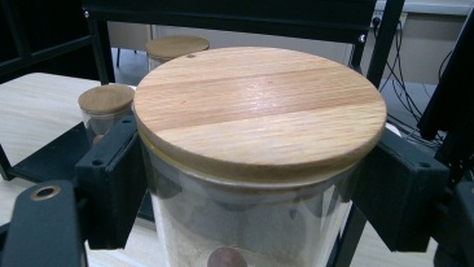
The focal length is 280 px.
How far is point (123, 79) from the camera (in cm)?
223.6
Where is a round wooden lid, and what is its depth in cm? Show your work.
Location: (258, 116)
Opposite edges: (135, 111), (384, 119)
Size in pixels = sqrt((384 - 135)^2 + (119 - 111)^2) = 249 px
True size: about 5.8 cm
Distance from the camera = focal length * true size / size in pixels = 280 * 5.8 / 249 = 6.5 cm
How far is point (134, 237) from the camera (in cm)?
28.1
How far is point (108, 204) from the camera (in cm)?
6.9
